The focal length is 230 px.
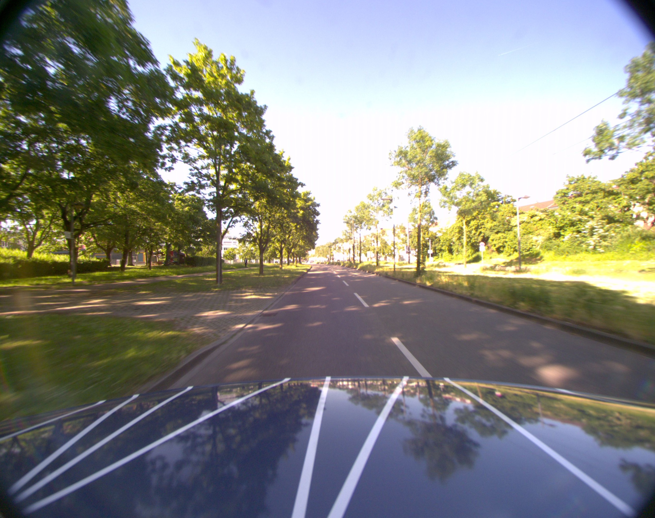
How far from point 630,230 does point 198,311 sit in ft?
116

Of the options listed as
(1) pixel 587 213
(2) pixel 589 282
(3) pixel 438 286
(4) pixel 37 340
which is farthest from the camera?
(1) pixel 587 213

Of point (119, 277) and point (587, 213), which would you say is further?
point (587, 213)

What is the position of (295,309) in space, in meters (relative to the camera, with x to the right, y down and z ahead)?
(-1.19, 1.67, 8.12)

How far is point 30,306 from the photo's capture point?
315 inches

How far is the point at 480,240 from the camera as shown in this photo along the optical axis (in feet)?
127

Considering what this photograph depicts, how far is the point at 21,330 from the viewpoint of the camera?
4.76 meters

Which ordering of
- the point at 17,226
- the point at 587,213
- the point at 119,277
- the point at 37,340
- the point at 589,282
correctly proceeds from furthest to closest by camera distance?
the point at 587,213 > the point at 17,226 > the point at 119,277 > the point at 589,282 > the point at 37,340

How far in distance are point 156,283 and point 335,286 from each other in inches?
450

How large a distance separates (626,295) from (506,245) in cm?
3198

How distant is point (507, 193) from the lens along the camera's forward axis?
39.3 m

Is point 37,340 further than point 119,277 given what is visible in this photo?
No

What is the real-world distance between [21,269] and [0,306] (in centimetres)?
1825

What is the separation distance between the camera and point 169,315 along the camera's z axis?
7215mm

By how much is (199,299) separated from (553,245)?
3620cm

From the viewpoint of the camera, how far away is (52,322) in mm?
5533

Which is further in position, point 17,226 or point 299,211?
point 17,226

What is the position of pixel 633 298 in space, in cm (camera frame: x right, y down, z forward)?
(1000, 119, 754)

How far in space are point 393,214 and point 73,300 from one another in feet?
72.4

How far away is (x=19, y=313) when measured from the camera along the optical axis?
7097mm

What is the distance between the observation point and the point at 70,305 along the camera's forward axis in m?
8.28

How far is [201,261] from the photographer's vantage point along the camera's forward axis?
4007 cm

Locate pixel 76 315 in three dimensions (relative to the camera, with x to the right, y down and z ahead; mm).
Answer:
(-7565, 1610, 6898)
